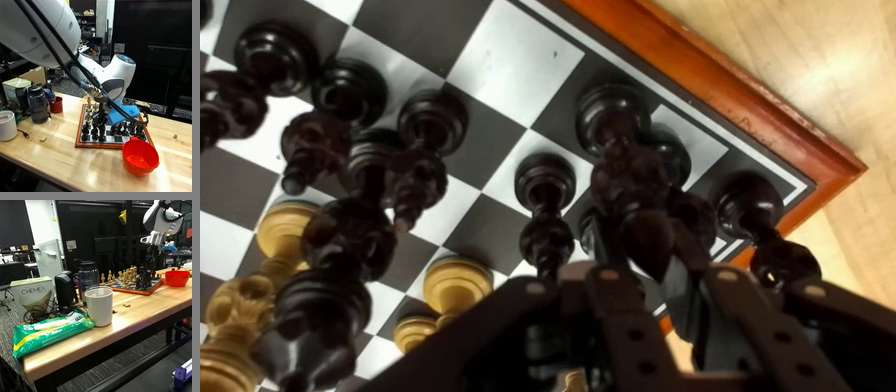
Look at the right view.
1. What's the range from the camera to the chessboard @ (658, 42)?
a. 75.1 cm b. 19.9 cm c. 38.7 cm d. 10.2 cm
b
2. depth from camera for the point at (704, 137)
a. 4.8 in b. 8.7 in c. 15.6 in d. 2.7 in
b
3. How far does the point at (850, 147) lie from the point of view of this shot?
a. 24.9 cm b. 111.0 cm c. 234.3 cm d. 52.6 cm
a
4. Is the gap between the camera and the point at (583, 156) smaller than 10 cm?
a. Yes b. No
b
